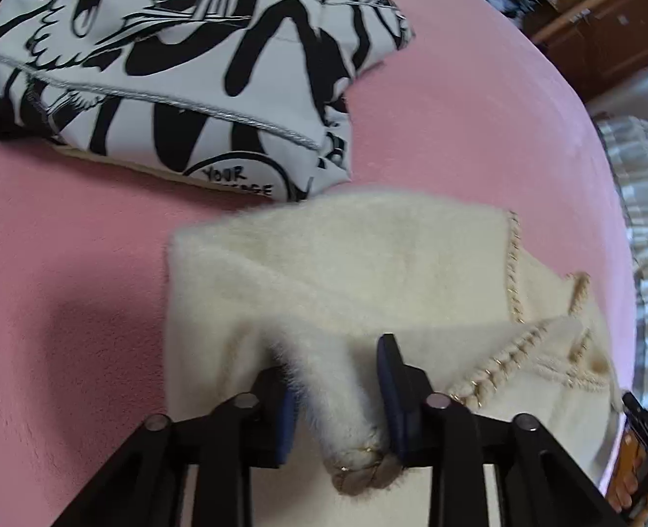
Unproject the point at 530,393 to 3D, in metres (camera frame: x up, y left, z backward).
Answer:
(-0.114, -0.181, -0.201)

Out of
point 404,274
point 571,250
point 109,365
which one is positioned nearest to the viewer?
point 109,365

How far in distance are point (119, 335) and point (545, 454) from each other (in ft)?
0.546

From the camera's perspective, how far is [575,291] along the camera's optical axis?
26.4 centimetres

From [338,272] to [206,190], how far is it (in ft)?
0.264

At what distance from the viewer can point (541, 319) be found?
22.9 cm

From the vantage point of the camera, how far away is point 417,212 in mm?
170

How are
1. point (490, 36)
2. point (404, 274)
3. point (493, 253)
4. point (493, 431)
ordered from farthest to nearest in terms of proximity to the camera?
point (490, 36) → point (493, 253) → point (404, 274) → point (493, 431)

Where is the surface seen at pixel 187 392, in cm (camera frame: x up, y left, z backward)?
(-5.5, 6.0, -11.3)

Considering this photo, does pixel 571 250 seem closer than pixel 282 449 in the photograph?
No

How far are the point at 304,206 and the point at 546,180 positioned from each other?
14.88 inches

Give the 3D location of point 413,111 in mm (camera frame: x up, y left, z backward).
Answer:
(133, -77, -231)

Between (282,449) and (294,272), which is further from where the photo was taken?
(294,272)

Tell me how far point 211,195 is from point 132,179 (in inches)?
1.86

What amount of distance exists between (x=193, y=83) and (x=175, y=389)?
13.3 cm

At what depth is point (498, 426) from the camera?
2.52 inches

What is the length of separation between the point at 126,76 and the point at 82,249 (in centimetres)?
8.7

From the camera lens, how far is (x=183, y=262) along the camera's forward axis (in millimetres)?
123

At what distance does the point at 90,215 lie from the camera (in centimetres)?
12.1

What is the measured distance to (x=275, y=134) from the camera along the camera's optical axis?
0.112m

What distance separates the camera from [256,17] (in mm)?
114

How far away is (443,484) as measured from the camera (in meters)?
0.045

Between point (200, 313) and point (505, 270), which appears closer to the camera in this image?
point (200, 313)
